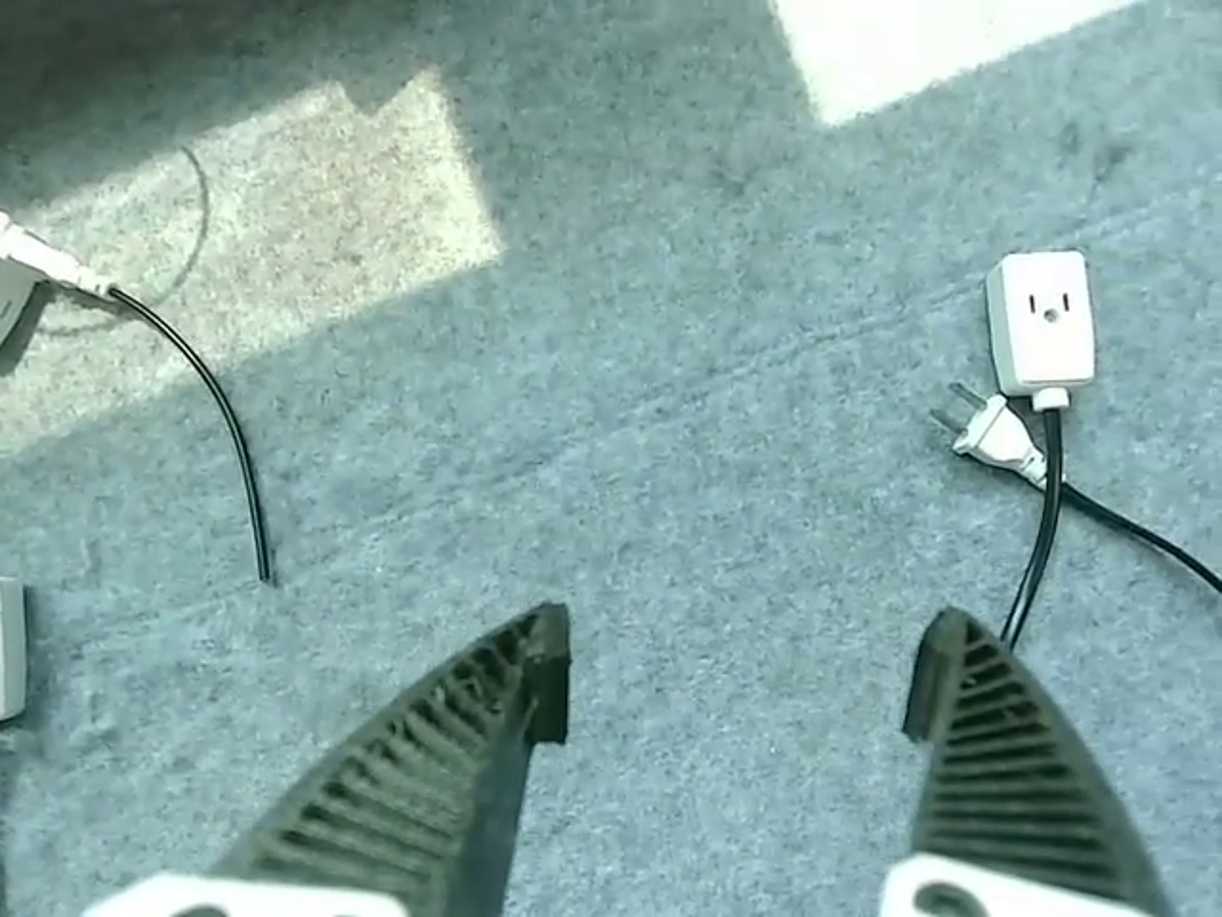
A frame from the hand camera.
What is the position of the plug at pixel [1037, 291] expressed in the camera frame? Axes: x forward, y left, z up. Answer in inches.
(12.1, -5.7, 2.4)

